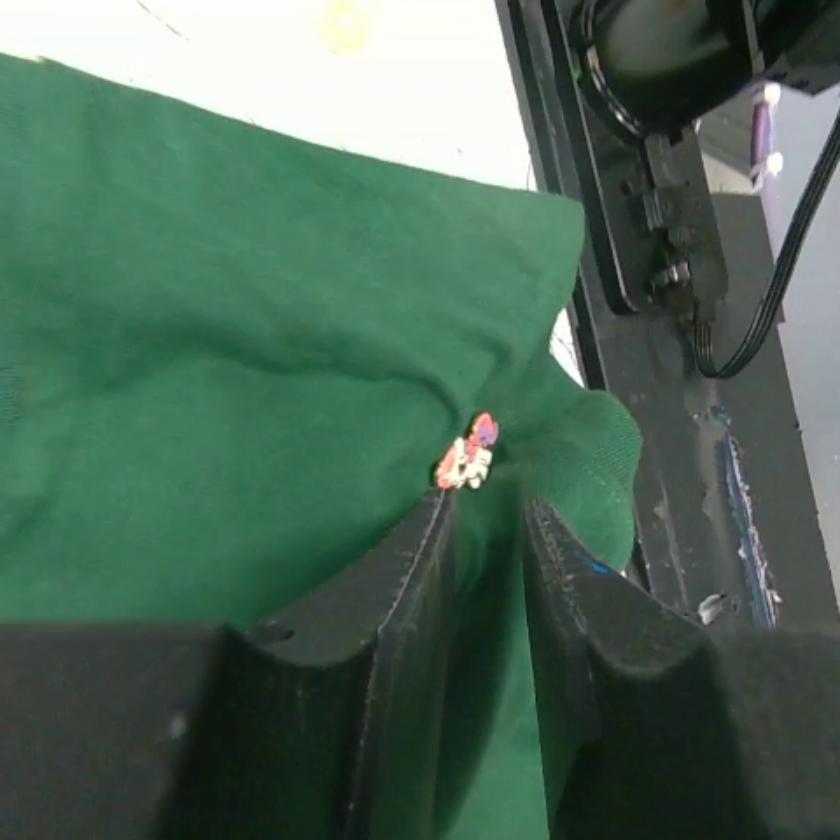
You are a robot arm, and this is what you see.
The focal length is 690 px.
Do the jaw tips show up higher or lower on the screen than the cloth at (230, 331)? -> lower
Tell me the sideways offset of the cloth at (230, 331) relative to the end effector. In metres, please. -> left by 0.051 metres
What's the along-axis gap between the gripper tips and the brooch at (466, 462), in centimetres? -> roughly 1.9 centimetres
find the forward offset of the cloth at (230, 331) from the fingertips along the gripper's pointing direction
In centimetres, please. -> roughly 1.8 centimetres
